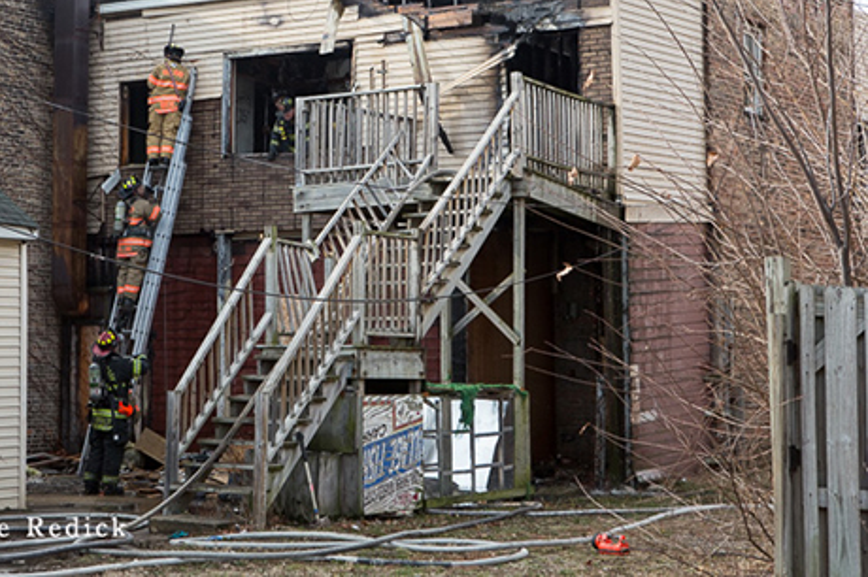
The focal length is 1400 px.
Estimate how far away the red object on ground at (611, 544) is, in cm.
1134.0
